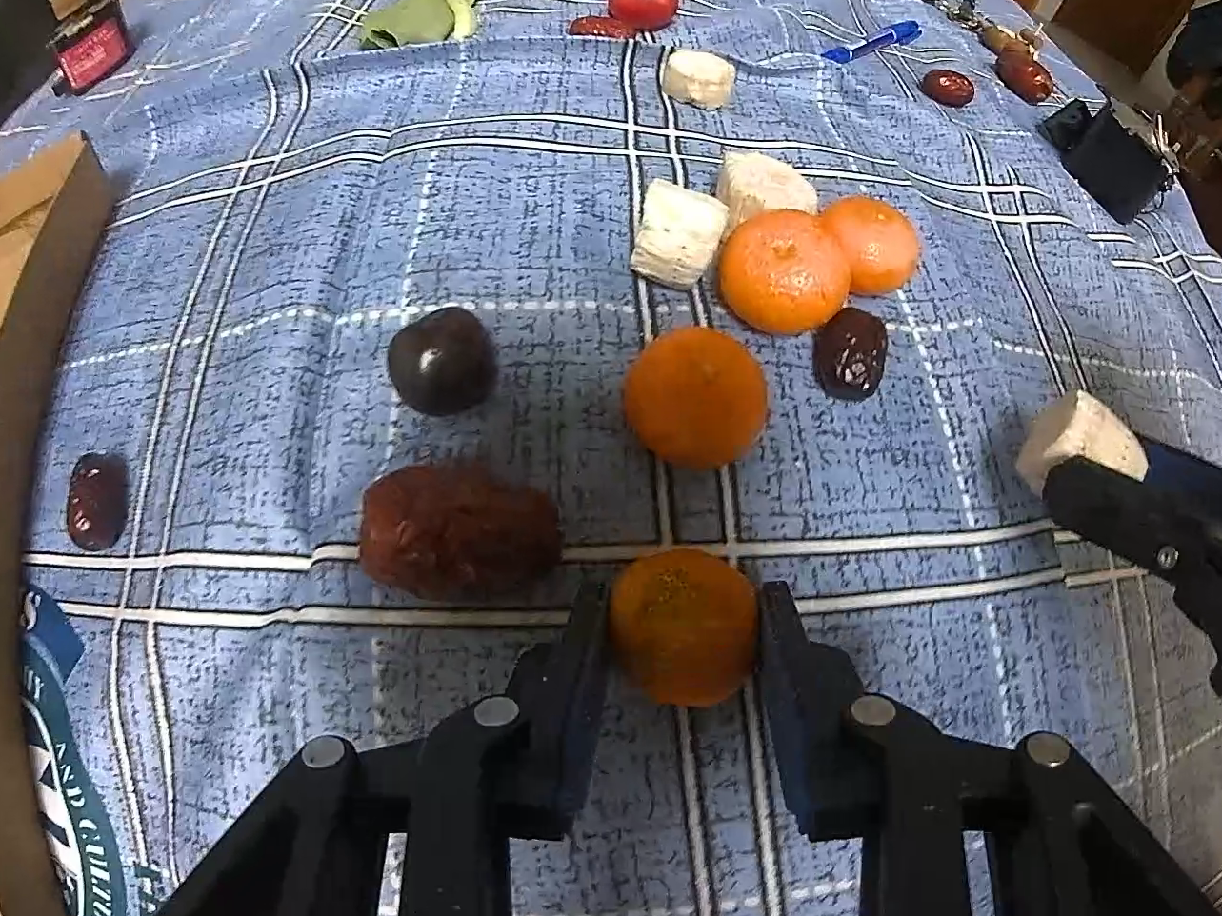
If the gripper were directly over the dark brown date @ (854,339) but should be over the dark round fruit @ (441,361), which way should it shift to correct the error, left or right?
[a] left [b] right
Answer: a
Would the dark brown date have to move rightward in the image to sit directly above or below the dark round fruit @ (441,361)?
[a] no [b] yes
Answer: a
